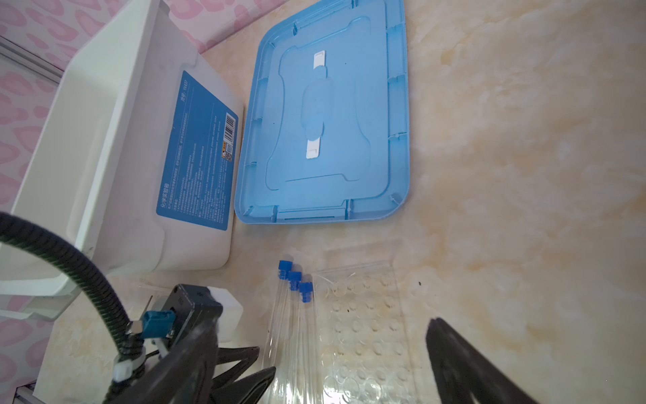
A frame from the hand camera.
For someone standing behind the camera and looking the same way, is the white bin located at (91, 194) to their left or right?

left

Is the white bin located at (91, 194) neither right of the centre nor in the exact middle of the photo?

yes

